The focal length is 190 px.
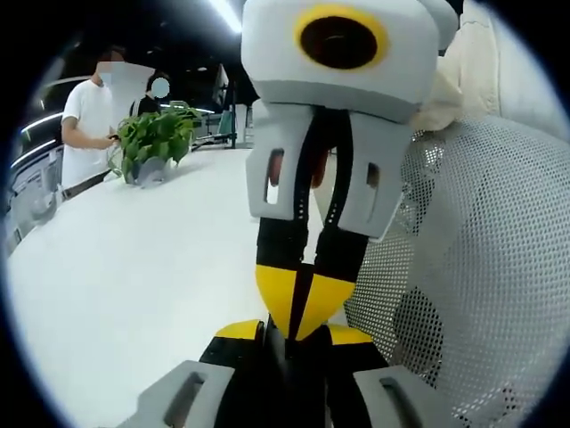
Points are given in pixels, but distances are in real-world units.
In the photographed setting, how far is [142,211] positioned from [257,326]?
1.148ft

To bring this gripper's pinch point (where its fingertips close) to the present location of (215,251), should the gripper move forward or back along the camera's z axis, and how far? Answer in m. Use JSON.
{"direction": "forward", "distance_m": 0.076}

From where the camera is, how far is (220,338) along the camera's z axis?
77 millimetres

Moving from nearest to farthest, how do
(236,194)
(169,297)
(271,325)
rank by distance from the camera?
1. (271,325)
2. (169,297)
3. (236,194)

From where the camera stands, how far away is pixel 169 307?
12.3 cm

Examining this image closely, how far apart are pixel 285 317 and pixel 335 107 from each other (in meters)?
0.11

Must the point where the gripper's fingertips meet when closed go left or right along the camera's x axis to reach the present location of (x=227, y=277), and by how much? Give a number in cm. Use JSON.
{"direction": "left", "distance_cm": 6.1}

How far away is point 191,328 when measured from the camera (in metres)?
0.11

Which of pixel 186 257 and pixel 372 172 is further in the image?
pixel 186 257

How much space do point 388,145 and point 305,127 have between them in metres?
0.04

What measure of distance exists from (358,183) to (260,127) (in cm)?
5.5

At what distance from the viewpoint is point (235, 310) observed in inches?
5.25

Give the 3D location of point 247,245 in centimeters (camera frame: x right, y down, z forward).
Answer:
(-5.6, 2.0, 21.5)

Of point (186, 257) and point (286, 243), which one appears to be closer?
point (286, 243)

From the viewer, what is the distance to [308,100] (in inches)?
2.81

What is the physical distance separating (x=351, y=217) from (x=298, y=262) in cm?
3.4

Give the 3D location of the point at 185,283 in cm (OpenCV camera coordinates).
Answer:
(-10.3, 5.2, 15.1)

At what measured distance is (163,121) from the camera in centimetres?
42.4

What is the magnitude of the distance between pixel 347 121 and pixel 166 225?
282 millimetres

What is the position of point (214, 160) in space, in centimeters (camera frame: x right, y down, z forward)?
(-39.1, -33.1, 81.3)

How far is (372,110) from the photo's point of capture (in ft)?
0.22

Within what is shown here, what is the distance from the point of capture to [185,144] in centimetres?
53.5

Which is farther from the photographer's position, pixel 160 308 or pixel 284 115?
pixel 160 308

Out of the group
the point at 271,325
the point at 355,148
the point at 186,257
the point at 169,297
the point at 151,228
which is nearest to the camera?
the point at 355,148

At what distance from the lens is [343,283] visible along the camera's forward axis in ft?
0.29

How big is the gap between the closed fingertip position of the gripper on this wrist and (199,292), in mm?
84

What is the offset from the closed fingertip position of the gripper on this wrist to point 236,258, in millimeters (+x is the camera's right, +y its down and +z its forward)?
(-60, -18, 69)
